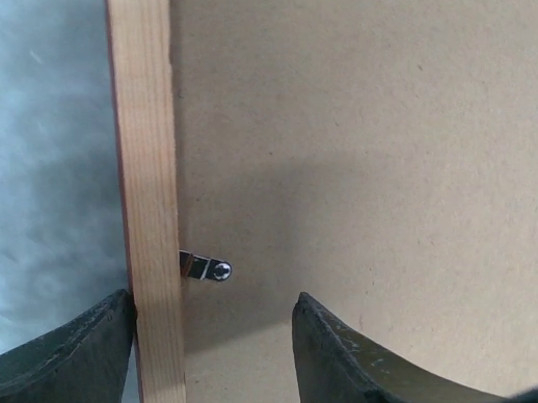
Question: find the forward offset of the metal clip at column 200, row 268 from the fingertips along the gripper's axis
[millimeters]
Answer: 10 mm.

